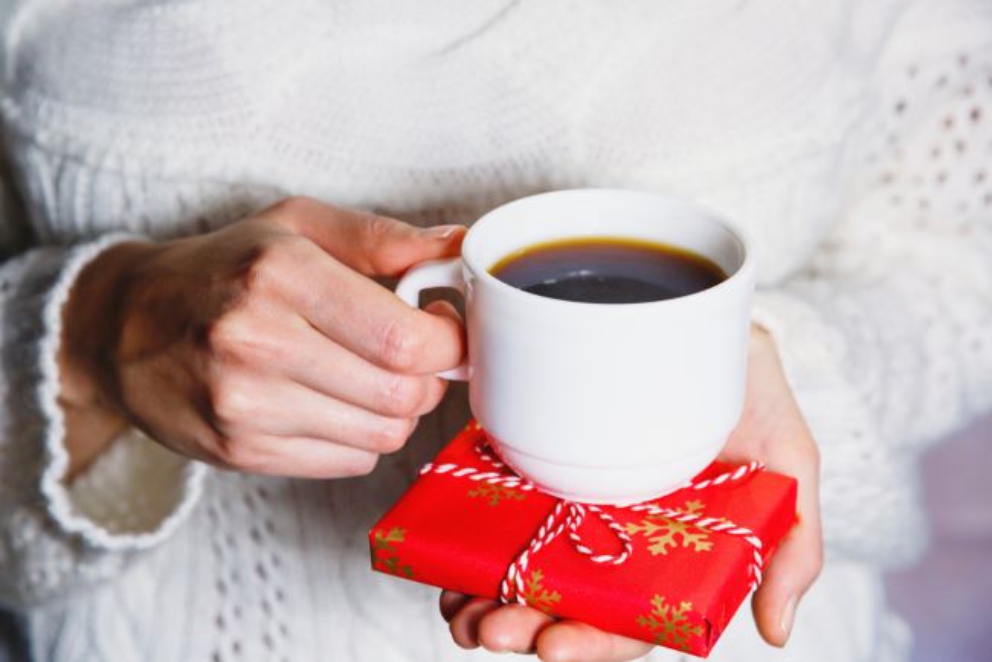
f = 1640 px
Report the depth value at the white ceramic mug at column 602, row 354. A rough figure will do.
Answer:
44 centimeters.
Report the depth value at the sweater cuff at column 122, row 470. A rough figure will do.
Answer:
60 centimeters.
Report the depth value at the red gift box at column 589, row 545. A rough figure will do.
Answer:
48 centimeters.
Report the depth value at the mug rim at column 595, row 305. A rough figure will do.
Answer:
43 centimeters.
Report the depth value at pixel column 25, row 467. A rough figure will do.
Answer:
58 centimeters.
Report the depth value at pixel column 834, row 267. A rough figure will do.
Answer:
70 centimeters.
